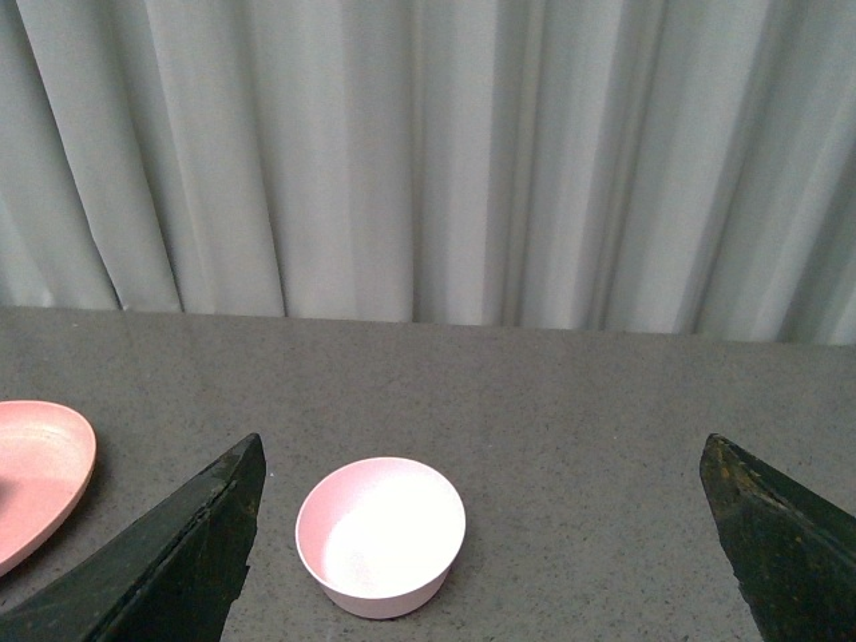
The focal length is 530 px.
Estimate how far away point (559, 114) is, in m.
0.609
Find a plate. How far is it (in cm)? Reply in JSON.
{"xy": [46, 438], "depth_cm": 50.9}
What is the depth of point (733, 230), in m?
0.673
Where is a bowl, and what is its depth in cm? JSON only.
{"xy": [381, 524], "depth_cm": 43.6}
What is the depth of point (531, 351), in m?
0.665
